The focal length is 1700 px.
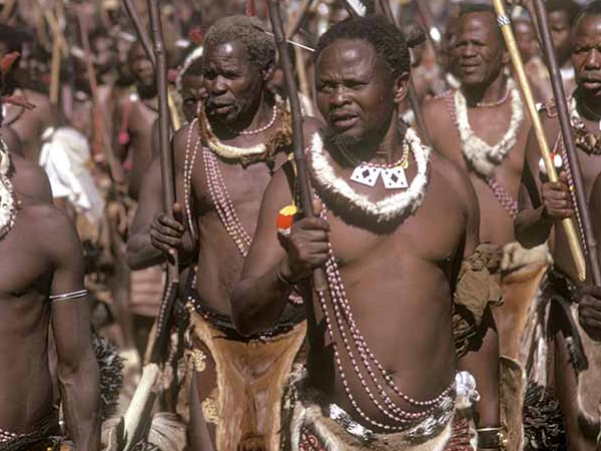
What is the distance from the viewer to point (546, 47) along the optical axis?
5191 millimetres

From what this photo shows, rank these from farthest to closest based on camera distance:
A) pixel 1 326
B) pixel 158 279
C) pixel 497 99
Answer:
pixel 158 279 → pixel 497 99 → pixel 1 326

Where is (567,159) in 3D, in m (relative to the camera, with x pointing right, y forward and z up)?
(0.82, 5.23, 0.20)

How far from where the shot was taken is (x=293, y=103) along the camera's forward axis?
4690 millimetres

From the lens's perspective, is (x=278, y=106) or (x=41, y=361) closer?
(x=41, y=361)

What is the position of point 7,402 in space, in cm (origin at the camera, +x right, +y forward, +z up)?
(-82, 477, -49)

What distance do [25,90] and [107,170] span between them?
2024 mm

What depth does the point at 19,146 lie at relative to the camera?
7.44 m

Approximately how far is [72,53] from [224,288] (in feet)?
19.6

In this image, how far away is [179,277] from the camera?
22.1 feet

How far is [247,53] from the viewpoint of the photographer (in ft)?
21.1

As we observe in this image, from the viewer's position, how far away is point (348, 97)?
16.1 feet

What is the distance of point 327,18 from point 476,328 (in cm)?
725

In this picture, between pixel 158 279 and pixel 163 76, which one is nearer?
pixel 163 76

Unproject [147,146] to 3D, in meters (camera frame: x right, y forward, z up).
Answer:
(-0.87, 9.65, 0.45)

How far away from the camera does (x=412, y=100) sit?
725 cm

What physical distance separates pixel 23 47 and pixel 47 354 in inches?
203

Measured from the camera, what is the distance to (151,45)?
6.48m

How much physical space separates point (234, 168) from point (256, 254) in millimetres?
1522

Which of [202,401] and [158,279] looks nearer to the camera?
[202,401]

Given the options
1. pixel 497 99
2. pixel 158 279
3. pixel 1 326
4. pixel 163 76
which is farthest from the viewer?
pixel 158 279

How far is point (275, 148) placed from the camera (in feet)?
21.2

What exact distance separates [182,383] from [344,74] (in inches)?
82.0
